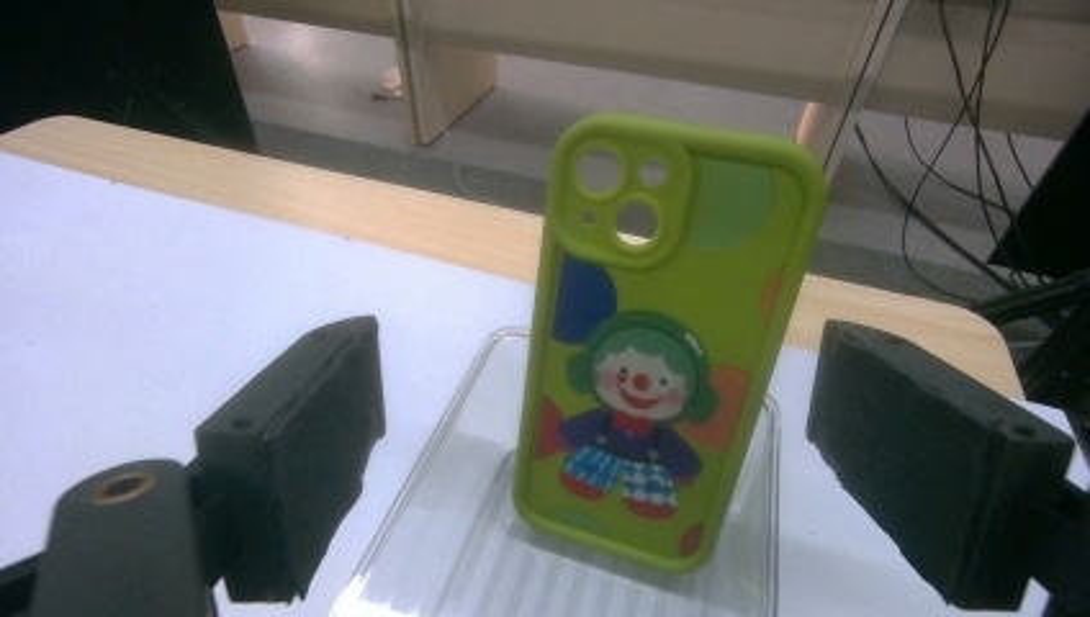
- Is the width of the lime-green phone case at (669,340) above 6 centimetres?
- Yes
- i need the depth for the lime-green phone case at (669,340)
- 17.4 centimetres
